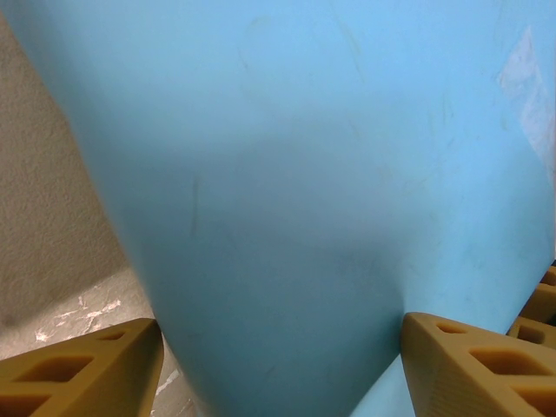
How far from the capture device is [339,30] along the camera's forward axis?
0.07 meters

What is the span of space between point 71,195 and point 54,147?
0.59 inches

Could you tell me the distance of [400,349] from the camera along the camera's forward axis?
9.4 cm

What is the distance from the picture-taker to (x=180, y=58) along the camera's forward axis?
0.198 feet

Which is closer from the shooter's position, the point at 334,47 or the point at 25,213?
the point at 334,47

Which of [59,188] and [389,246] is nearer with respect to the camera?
[389,246]

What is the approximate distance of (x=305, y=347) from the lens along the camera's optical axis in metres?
0.07

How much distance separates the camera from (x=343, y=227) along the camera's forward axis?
0.243 ft

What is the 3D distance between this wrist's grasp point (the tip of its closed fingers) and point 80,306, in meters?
0.07

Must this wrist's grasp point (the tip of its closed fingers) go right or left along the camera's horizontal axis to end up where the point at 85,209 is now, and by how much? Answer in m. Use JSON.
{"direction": "left", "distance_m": 0.061}

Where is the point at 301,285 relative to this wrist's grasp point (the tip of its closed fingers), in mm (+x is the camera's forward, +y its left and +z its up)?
(-22, -5, 18)

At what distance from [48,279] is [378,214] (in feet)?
0.33

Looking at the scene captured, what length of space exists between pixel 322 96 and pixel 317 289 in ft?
0.14

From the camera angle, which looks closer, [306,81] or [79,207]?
[306,81]

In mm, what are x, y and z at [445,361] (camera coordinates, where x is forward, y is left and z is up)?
(70, -36, -32)

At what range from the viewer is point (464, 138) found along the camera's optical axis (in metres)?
0.09

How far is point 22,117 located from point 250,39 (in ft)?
0.24

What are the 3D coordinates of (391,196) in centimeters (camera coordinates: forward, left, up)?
(7.9, -2.7, 0.2)

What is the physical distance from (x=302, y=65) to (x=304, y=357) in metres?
0.06

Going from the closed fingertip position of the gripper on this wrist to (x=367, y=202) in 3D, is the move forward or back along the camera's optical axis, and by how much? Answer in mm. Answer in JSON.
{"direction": "back", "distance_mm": 18}

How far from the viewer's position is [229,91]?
0.07 metres

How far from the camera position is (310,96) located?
7.2cm

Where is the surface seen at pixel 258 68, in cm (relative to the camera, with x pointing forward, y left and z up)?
(6.7, 0.3, 2.8)

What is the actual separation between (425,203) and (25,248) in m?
0.11

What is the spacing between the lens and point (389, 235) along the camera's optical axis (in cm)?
8.1
